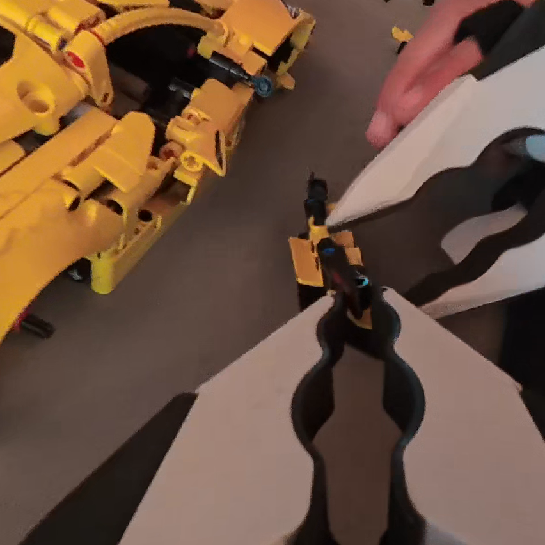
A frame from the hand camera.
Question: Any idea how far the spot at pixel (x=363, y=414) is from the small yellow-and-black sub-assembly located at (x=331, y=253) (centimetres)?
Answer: Straight line: 6.9cm.

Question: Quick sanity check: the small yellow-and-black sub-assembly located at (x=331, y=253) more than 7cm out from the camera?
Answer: yes

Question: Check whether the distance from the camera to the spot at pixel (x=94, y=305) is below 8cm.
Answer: no

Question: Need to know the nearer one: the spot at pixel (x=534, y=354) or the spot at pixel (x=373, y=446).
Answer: the spot at pixel (x=373, y=446)

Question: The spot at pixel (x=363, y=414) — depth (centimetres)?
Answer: It's 18.9cm away.

